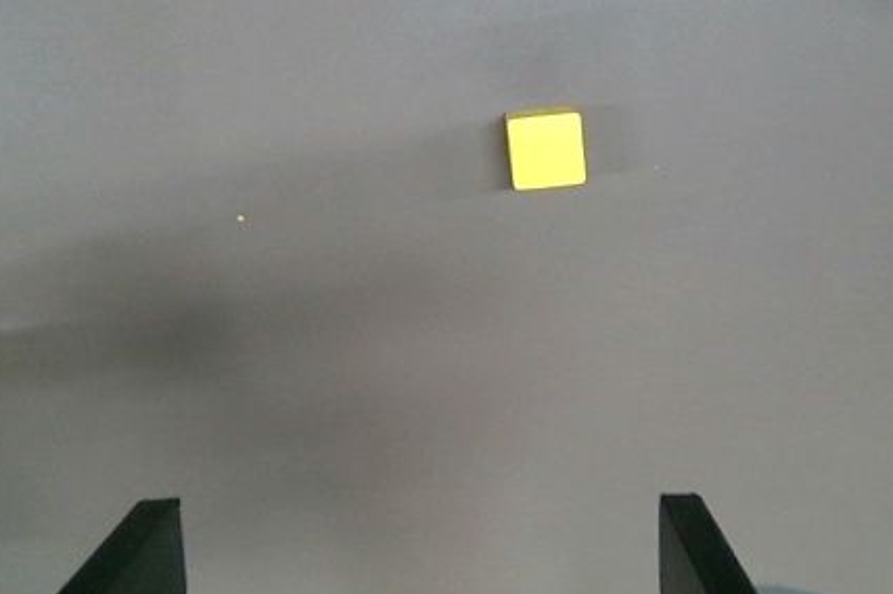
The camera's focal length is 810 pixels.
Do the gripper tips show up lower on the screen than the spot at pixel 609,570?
No.

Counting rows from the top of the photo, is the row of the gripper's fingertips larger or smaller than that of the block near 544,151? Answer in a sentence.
The row number is larger for the gripper's fingertips.

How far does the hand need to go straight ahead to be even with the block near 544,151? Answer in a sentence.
Moving straight along its axis, the tool tip reaches the level of the block near 544,151 after 0.396 m.

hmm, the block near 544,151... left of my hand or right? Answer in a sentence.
The lateral correction needed for the block near 544,151 is to the right.

